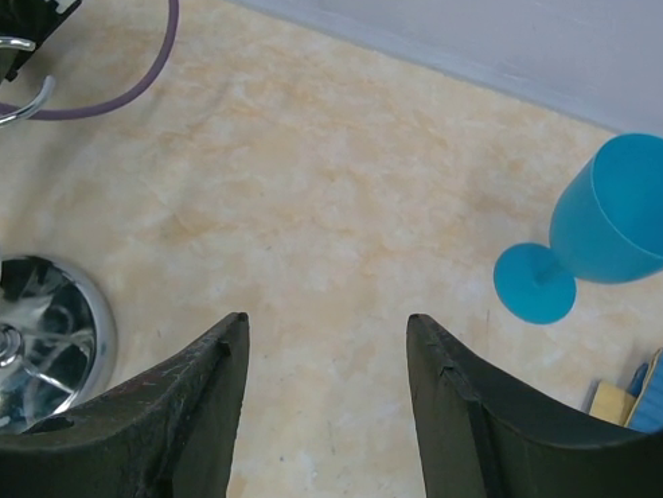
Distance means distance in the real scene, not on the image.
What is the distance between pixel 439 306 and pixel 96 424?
15.10 inches

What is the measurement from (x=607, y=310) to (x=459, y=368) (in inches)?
16.28

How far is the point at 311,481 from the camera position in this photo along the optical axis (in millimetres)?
376

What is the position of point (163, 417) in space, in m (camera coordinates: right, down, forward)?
(-0.026, 0.026, 0.080)

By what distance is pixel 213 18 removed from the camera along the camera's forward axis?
1.751 feet

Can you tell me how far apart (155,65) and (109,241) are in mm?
180

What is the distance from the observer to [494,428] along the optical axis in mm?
73

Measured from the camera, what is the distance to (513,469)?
6.3 centimetres

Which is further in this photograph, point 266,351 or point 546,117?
point 546,117

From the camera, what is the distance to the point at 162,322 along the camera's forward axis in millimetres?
410

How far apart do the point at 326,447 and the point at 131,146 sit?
0.304 meters

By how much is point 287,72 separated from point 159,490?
0.489 meters

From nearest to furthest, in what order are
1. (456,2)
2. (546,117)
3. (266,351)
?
1. (266,351)
2. (456,2)
3. (546,117)

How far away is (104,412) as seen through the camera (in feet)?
0.269

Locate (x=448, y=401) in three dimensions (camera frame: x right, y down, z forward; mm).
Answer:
(22, 28, 97)

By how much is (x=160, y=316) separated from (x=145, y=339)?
20mm

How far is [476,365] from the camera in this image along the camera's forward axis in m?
0.102

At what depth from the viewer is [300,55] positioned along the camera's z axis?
0.526 m

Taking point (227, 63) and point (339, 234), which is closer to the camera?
point (339, 234)

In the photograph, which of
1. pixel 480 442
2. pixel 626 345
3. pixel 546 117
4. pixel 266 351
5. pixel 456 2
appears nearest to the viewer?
pixel 480 442

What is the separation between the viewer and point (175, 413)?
3.28 inches

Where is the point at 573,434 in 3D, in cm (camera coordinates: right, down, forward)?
(3.1, 2.4, 6.7)

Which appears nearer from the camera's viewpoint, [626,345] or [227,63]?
[626,345]
